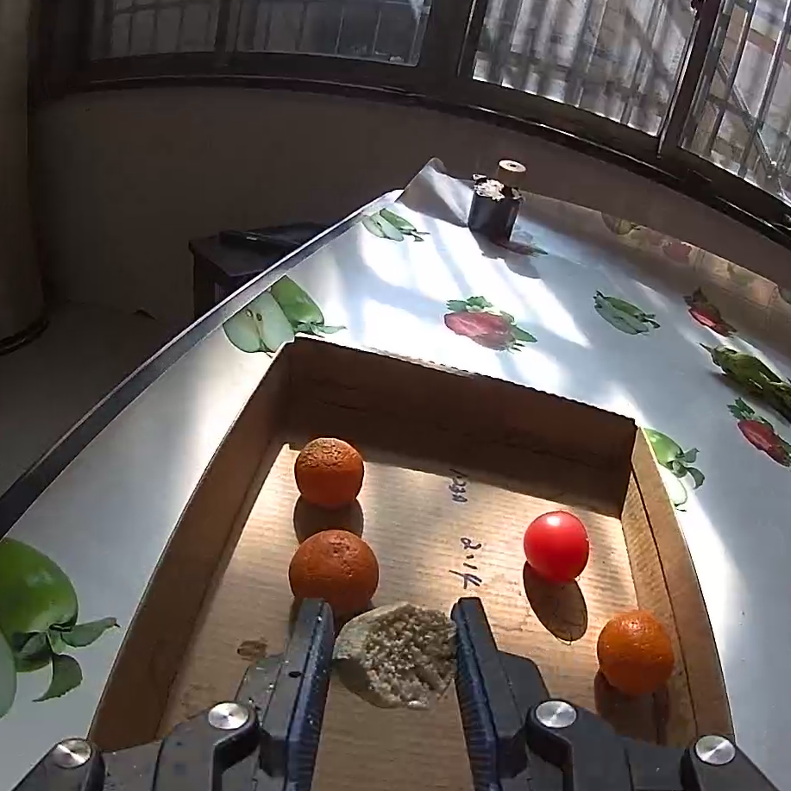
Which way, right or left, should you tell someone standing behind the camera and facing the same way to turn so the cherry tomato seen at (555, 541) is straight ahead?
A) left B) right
B
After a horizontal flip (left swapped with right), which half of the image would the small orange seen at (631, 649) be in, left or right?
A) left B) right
A
